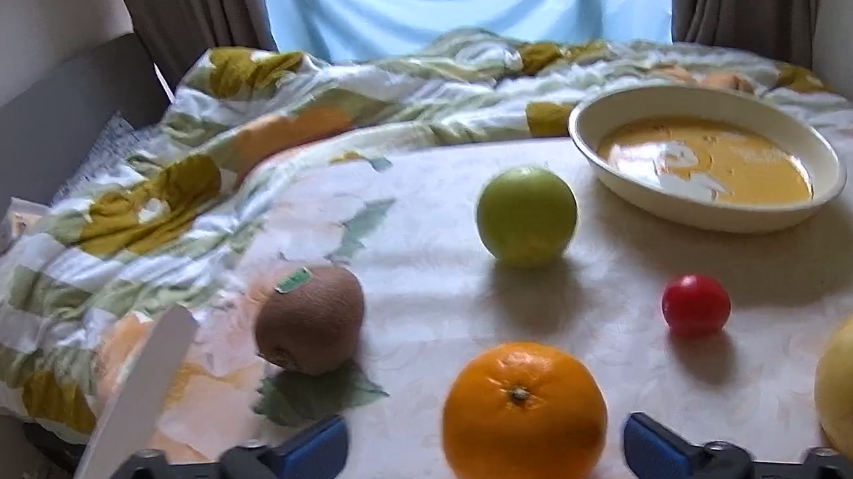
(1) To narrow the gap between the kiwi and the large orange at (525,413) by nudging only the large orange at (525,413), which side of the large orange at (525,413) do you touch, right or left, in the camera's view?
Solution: right
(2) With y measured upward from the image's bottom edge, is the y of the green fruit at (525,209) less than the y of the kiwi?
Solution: no
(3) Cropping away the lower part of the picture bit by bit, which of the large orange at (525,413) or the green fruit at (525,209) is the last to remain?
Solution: the green fruit
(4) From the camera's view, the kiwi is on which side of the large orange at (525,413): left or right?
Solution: left
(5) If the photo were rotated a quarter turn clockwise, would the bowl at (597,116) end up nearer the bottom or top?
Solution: bottom
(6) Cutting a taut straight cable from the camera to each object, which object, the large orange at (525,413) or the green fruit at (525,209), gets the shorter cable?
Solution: the large orange
